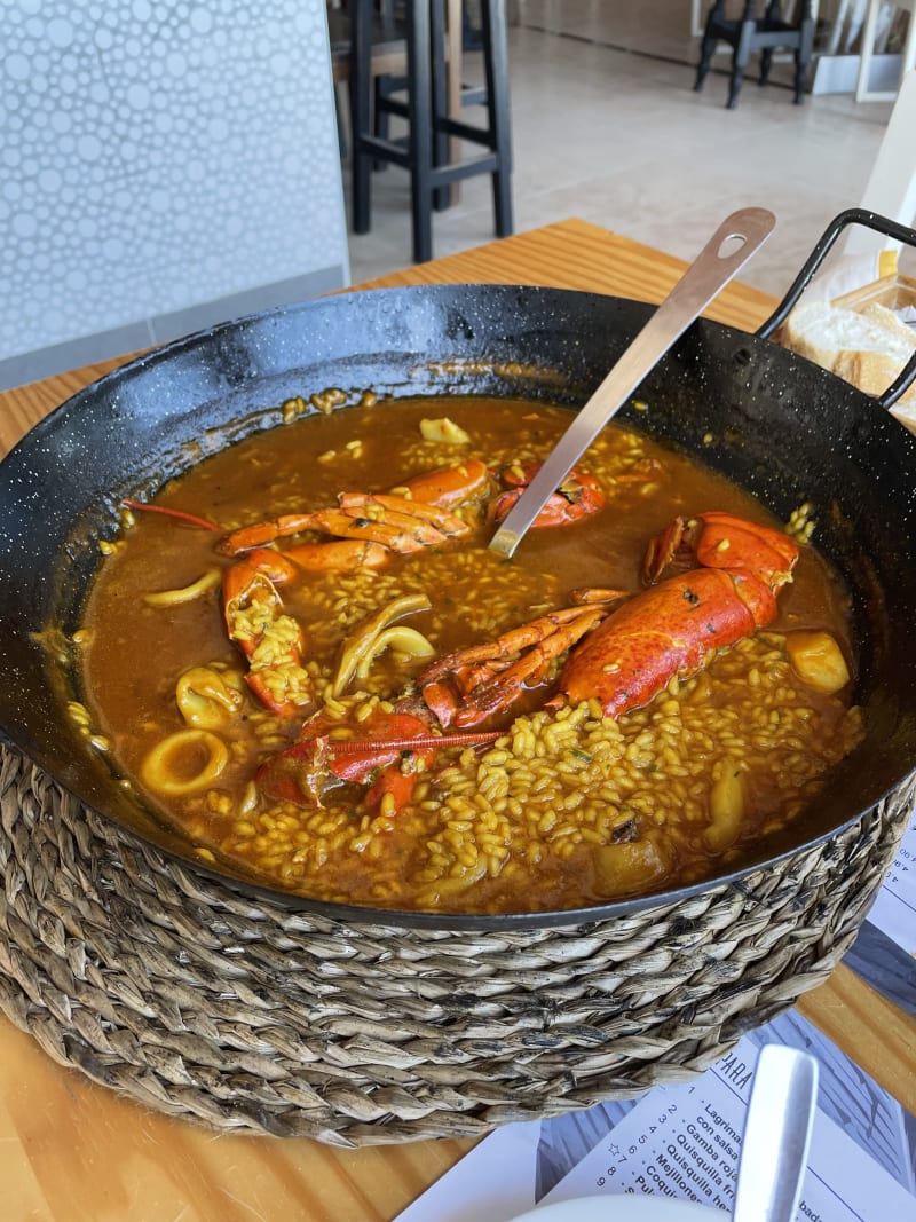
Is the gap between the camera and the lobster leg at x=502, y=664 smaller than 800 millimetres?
yes
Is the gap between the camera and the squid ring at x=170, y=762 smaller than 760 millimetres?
yes
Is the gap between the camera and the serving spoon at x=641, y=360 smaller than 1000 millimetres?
yes
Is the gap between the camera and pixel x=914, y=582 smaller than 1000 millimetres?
yes
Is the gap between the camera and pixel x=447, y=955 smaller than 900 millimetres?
yes
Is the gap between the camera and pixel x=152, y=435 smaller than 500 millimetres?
no
